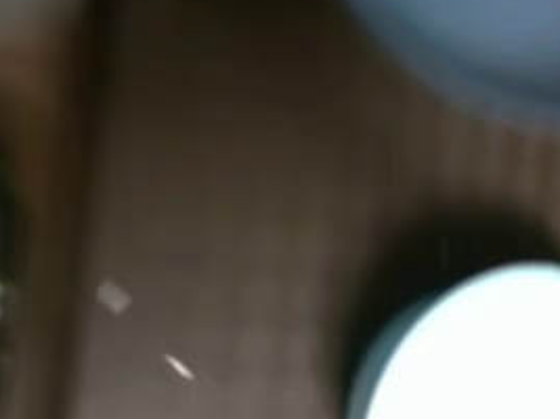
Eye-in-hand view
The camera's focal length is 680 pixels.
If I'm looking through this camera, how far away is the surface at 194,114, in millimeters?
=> Close to 236mm.
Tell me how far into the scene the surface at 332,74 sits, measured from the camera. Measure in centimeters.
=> 24.9cm, roughly.
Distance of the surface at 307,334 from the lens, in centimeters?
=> 24.2cm, roughly.
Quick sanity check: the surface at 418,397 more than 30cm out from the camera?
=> no
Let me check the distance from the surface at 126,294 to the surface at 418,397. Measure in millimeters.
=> My estimate is 112mm.
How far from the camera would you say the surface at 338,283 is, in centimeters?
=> The camera is 24.6cm from the surface at 338,283.
